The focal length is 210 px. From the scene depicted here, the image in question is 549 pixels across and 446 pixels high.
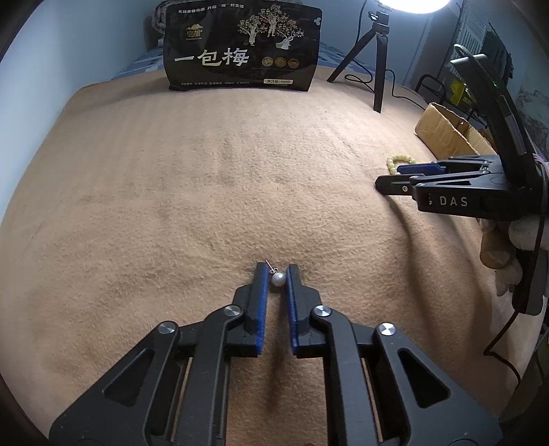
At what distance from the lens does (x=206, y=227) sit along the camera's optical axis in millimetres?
131

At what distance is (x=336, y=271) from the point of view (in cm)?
12.5

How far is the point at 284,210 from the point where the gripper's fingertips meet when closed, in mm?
43

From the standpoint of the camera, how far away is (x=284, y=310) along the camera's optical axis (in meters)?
0.108

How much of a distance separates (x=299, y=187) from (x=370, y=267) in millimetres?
80

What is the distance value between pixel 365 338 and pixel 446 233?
163 millimetres

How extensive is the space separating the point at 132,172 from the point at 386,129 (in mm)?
318

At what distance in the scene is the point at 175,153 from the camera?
169 mm

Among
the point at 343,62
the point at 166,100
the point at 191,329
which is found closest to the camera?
the point at 191,329

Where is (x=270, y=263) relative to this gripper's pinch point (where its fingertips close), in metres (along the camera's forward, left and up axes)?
(-0.008, 0.002, 0.007)

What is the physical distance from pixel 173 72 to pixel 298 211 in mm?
284

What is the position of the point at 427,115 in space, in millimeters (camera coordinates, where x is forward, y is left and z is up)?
(234, -234, 155)

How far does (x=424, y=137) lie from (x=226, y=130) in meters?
0.292

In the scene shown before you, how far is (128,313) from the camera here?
0.090 metres

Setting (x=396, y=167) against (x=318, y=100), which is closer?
(x=396, y=167)

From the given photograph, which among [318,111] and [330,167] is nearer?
[330,167]

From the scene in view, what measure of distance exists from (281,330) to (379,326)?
54 millimetres

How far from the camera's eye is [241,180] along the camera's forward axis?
6.25 inches

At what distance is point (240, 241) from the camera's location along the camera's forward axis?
129 mm

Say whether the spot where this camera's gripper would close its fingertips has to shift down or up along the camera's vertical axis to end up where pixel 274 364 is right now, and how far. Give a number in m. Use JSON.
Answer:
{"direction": "down", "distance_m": 0.042}

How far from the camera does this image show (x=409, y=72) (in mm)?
1433

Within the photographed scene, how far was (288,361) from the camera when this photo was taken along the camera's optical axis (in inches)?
3.61

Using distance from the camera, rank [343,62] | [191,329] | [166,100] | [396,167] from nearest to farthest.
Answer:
[191,329]
[396,167]
[166,100]
[343,62]

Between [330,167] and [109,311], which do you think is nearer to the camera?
[109,311]

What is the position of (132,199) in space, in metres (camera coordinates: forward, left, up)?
(0.134, 0.108, 0.013)

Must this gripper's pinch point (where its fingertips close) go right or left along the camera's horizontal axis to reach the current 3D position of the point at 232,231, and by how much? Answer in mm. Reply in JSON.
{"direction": "left", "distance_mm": 27}

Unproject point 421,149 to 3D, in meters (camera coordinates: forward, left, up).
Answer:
(0.247, -0.217, 0.100)
